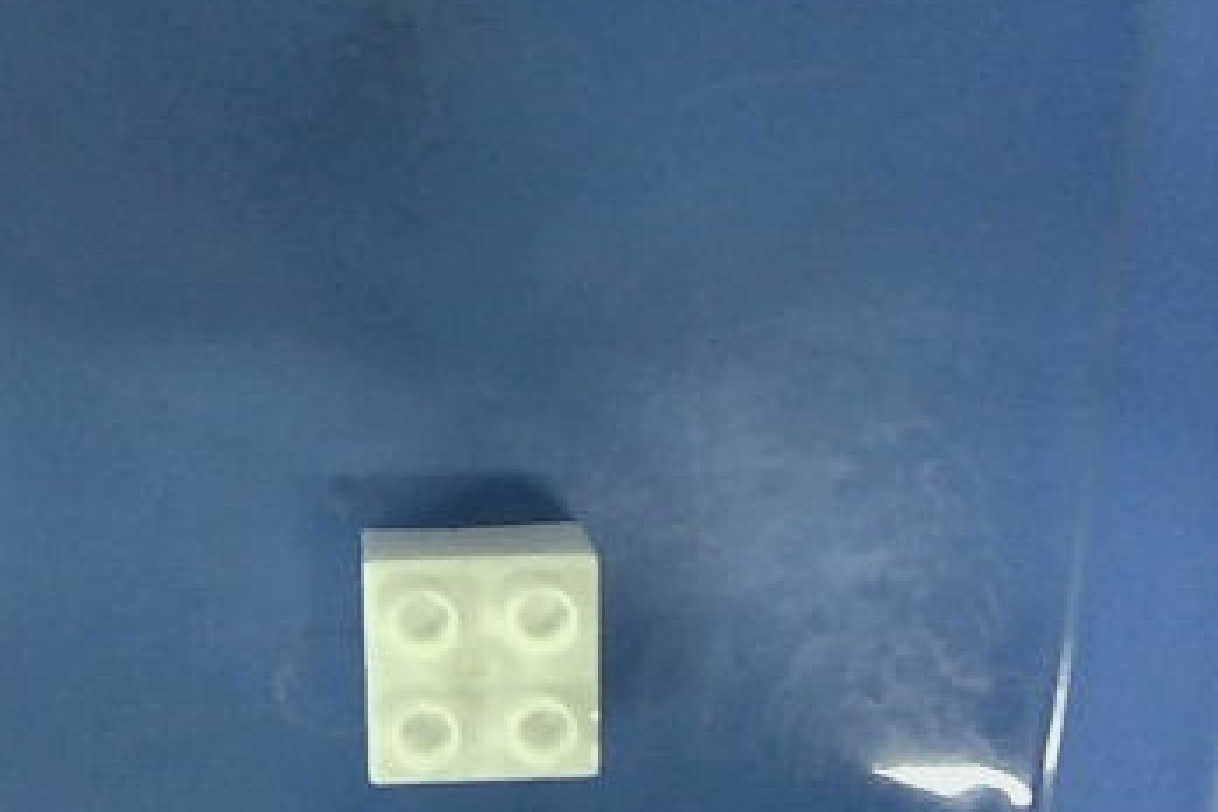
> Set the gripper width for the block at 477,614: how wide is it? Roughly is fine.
3 centimeters
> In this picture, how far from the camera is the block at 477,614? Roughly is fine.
23 centimeters
